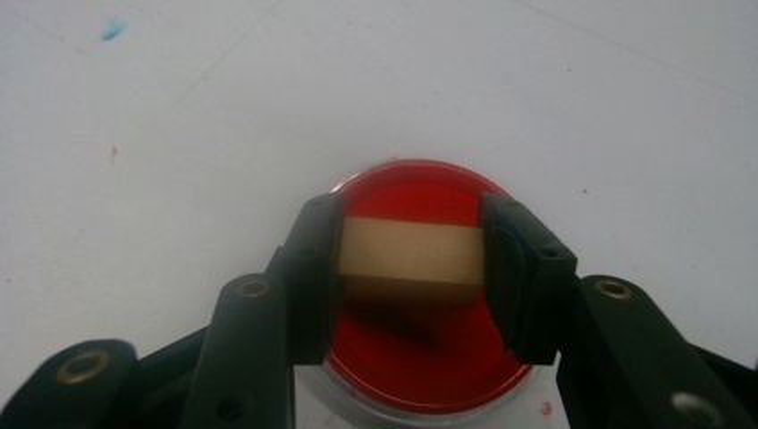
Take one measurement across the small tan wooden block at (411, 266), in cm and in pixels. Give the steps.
Physical size ≈ 1.7 cm
Edge pixels: (409, 298), (415, 221)
Size in the image = √((415 − 409)² + (298 − 221)²) = 77 px
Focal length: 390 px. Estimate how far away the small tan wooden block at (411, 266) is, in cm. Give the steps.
Distance = focal length × physical size / size in the image = 390 × 1.7 / 77 = 8.6 cm
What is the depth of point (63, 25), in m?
0.160
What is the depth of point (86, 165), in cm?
13.6
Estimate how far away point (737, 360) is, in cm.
12.7
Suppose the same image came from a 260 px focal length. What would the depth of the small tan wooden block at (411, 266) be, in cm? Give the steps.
Distance = focal length × physical size / size in the image = 260 × 1.7 / 77 = 5.7 cm
